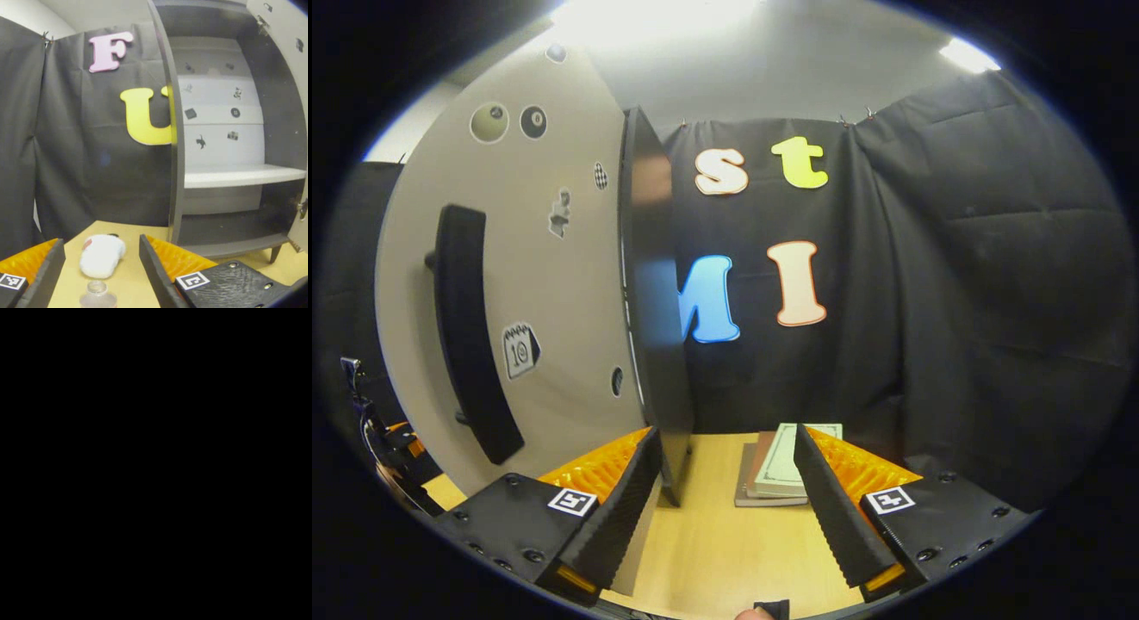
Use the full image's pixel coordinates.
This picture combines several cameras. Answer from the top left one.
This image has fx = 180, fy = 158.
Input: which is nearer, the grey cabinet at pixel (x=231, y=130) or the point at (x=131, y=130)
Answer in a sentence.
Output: Comparing the grey cabinet at pixel (x=231, y=130) with the point at (x=131, y=130), the nearer to the camera is the grey cabinet at pixel (x=231, y=130).
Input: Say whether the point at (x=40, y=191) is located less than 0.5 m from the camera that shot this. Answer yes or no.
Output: No.
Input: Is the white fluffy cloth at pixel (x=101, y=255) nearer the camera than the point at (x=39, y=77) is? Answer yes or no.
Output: Yes.
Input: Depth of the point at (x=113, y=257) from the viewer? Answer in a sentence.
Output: The point at (x=113, y=257) lies at roughly 43.8 cm from the camera.
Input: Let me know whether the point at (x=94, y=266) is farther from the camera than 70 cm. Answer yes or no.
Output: No.
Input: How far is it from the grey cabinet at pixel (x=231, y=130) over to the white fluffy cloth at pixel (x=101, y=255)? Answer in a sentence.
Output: distance from the grey cabinet at pixel (x=231, y=130) to the white fluffy cloth at pixel (x=101, y=255) is roughly 65.8 cm
